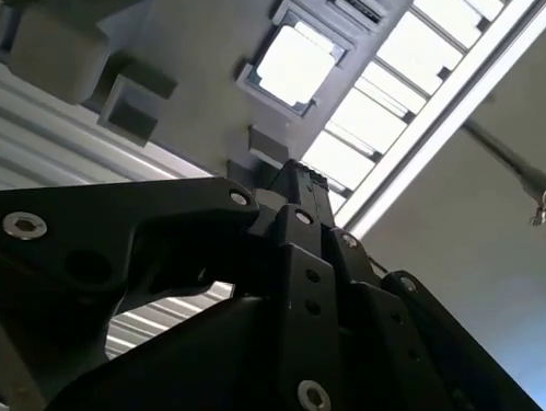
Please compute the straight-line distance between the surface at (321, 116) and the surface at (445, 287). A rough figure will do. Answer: 144 cm
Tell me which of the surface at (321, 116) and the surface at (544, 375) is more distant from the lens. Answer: the surface at (544, 375)
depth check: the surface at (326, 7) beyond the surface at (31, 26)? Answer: yes
